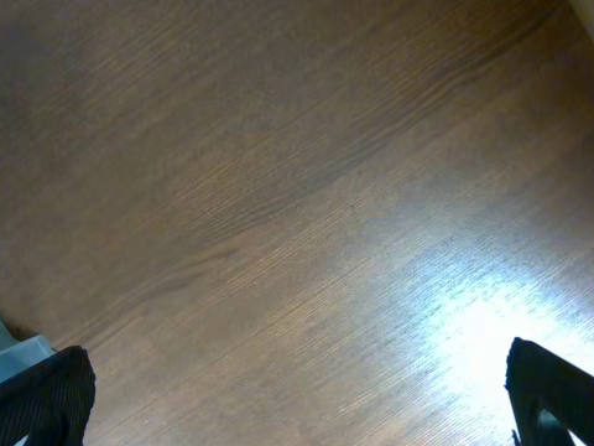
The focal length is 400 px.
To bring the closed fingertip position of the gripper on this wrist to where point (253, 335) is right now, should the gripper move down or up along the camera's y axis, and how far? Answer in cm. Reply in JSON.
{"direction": "down", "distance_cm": 6.9}

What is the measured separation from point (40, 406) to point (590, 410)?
99mm

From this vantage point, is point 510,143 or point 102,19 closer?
point 102,19

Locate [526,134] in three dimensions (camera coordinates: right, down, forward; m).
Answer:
(0.211, -0.081, 0.374)

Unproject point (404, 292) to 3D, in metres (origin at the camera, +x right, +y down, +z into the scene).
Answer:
(0.099, 0.065, 0.377)

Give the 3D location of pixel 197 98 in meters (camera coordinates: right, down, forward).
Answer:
(-0.089, -0.110, 0.353)

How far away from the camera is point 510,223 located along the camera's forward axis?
1.243 feet

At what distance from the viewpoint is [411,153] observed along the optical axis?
36.8 cm

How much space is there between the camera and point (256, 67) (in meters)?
0.354

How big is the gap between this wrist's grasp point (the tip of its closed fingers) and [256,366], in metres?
0.298

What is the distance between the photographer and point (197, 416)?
37.4 cm

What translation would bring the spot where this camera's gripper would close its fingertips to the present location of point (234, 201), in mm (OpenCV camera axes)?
(-53, -54, 267)

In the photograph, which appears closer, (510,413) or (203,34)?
(203,34)

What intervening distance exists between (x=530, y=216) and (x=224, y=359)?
0.315 meters

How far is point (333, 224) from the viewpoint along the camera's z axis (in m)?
0.369

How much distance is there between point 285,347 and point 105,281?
17.5 cm

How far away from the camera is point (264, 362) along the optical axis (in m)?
0.374

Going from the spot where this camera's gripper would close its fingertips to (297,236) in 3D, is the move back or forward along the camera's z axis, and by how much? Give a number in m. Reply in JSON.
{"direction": "forward", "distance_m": 0.273}

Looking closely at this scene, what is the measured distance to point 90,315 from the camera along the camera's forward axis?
1.184ft

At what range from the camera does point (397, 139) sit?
0.367m

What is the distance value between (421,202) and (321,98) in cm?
13.1

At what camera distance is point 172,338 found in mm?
367

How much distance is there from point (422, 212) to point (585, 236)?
159 millimetres

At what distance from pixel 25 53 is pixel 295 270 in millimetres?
306
